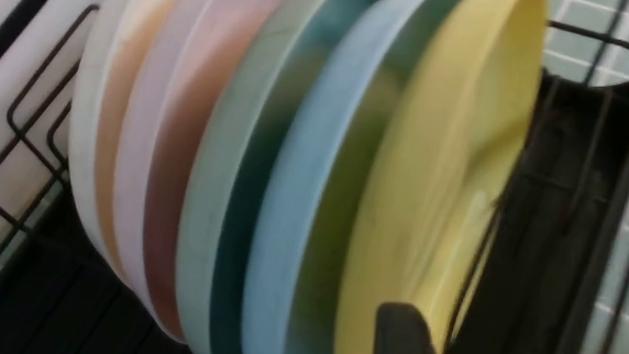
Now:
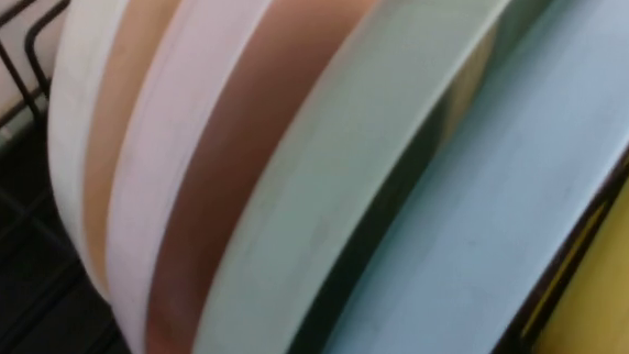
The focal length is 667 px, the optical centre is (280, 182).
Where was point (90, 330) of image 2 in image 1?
[135, 328]
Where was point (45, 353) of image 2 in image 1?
[107, 350]
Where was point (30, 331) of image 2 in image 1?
[93, 338]
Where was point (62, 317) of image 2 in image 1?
[113, 323]
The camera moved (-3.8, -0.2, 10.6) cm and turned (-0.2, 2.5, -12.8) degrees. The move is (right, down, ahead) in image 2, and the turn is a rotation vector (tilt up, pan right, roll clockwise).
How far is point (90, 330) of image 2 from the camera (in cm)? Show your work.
Match in image 1: (135, 328)
Lens distortion: small
With the camera's turn undone = (135, 328) rotated by (0.2, -2.5, 12.8) degrees = (76, 288)
Parallax in y = 288 − 330 = -42 px
Pixels from centre = 288 − 182 = 106 px
Depth = (focal length × move down − pixels from centre × move ahead) ÷ parallax = (667 × (-0.2) − 106 × 10.6) ÷ (-42) = (-133.4 − 1123.6) ÷ (-42) = -1257 ÷ (-42) = 29.9 cm
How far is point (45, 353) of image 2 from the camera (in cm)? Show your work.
Match in image 1: (107, 350)
Lens distortion: small
With the camera's turn undone = (107, 350) rotated by (0.2, -2.5, 12.8) degrees = (43, 304)
Parallax in y = 304 − 353 = -49 px
Pixels from centre = 304 − 182 = 122 px
Depth = (focal length × move down − pixels from centre × move ahead) ÷ parallax = (667 × (-0.2) − 122 × 10.6) ÷ (-49) = (-133.4 − 1293.2) ÷ (-49) = -1426.6 ÷ (-49) = 29.1 cm
